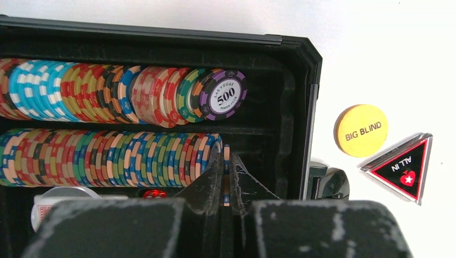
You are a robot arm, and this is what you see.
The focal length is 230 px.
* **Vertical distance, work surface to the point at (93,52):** 1.4 inches
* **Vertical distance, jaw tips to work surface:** 1.9 inches
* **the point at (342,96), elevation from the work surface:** 0.0 inches
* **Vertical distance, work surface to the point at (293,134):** 1.7 inches
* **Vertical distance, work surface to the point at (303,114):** 1.9 inches
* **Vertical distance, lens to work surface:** 7.5 inches
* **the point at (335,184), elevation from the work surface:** 1.0 inches
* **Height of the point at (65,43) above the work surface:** 1.5 inches
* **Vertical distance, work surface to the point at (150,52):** 1.4 inches
